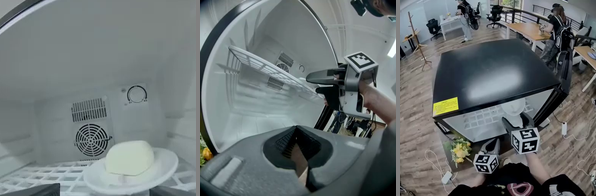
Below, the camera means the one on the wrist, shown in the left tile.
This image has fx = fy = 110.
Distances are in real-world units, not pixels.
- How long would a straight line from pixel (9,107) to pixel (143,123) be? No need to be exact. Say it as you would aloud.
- Thirty-two centimetres.
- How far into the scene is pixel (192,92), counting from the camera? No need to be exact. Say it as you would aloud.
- Twelve centimetres.
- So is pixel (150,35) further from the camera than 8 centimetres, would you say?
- Yes.
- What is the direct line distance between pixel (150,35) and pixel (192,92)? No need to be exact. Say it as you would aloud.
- Nine centimetres.
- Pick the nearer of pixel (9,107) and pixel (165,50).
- Pixel (165,50).
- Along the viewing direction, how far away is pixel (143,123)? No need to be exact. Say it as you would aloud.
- Twenty-four centimetres.
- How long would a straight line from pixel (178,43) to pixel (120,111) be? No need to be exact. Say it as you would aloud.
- Eighteen centimetres.
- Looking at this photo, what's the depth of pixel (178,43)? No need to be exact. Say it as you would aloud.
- Thirteen centimetres.
